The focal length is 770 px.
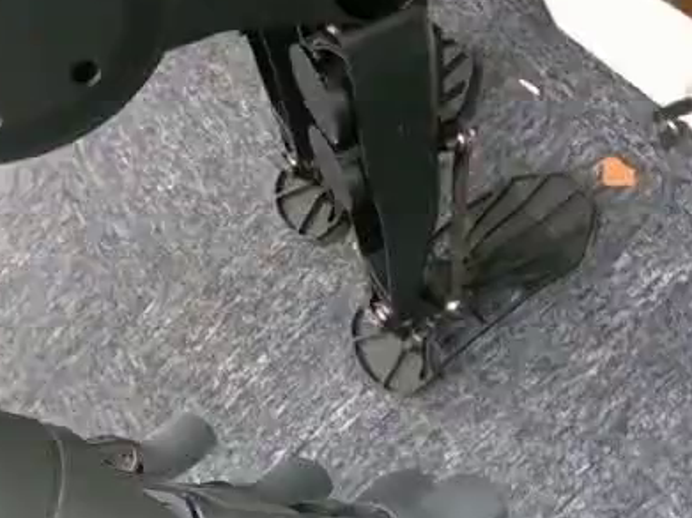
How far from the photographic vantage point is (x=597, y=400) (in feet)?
1.865

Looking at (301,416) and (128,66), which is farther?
(301,416)

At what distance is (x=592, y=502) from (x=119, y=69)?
46.4 cm

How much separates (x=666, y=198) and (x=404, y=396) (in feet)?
0.837

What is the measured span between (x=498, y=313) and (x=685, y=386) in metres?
0.145

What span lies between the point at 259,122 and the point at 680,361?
1.549 ft

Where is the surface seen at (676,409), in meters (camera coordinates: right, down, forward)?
(0.229, 0.105, 0.543)

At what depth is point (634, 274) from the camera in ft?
1.916

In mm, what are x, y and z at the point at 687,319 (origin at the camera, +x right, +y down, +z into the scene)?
(242, 43, 557)

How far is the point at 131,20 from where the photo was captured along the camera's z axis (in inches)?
8.58

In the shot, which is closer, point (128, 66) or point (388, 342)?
point (128, 66)

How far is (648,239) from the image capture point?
58.6cm

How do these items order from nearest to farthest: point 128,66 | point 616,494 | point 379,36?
1. point 128,66
2. point 379,36
3. point 616,494

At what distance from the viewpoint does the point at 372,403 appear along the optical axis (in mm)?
653

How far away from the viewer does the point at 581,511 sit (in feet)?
1.808

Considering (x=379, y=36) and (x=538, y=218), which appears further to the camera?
(x=538, y=218)

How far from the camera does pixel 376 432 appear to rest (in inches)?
25.38

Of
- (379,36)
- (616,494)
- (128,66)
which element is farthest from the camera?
(616,494)

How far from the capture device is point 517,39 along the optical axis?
693 mm

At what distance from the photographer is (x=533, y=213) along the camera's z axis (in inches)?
24.72

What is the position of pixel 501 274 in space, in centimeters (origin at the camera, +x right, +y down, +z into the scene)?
(12.3, 1.3, 62.1)

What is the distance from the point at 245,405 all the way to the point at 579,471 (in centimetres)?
30.5

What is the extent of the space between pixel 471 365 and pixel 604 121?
22.4cm
